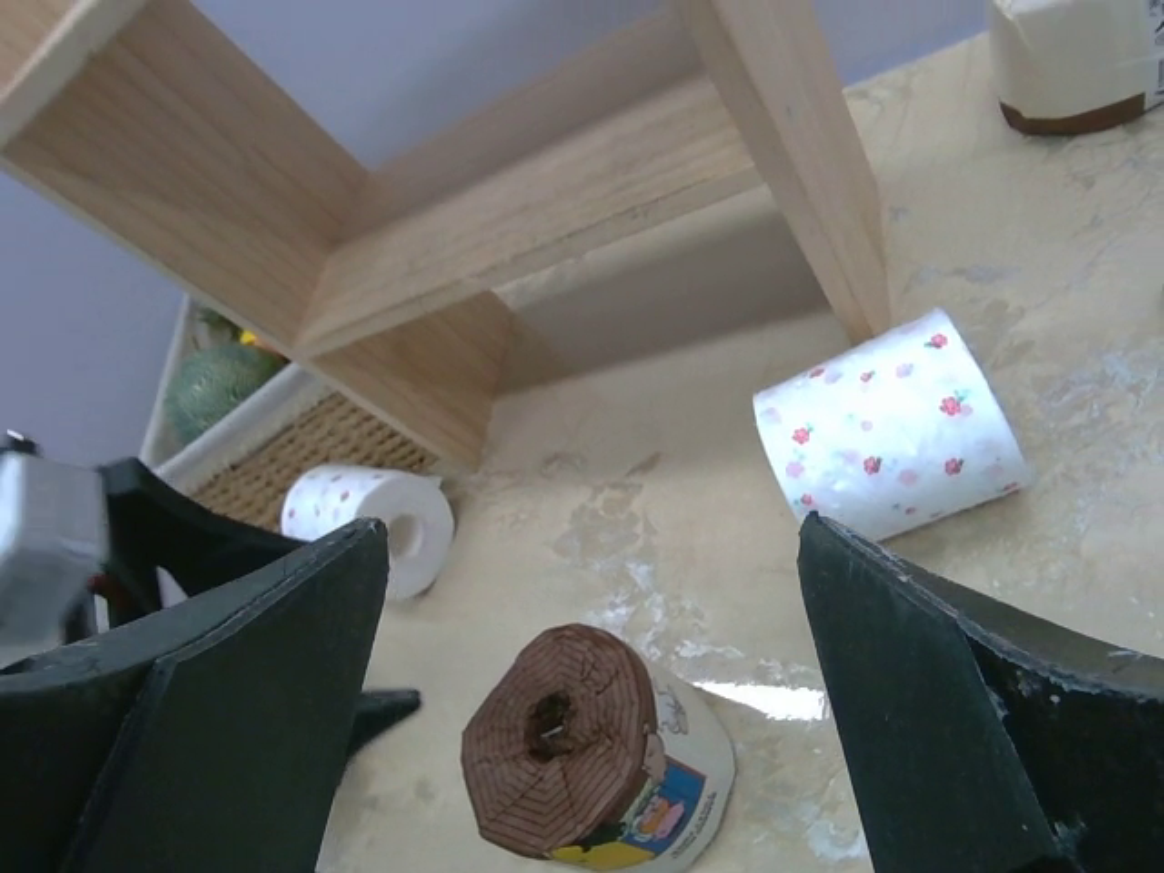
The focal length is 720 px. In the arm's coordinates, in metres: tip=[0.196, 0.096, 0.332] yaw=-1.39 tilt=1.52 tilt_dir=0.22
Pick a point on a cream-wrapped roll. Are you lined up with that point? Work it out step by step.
Cream-wrapped roll: at (892, 437)
Spot straight below the gripper: (941, 789)
Error right in the picture: about 0.037 m (measured in the arm's xy plane; from this camera angle, the point appears left of the landing spot)
Error up in the picture: about 0.148 m
Picture right, in the arm's axes = (cos(yaw), sin(yaw)) = (cos(-1.39), sin(-1.39)) = (0.180, -0.984)
Picture up, in the arm's axes = (-sin(yaw), cos(yaw)) = (0.984, 0.180)
Move = error right * picture right + error up * picture up = 0.037 * (0.180, -0.984) + 0.148 * (0.984, 0.180) = (0.152, -0.010) m
Target = tip + move = (0.196, 0.096) + (0.152, -0.010) = (0.348, 0.086) m
Length of the move = sqrt(0.152^2 + (-0.010)^2) = 0.152 m
Lined up (within 0.02 m)? 0.152 >= 0.02, so no
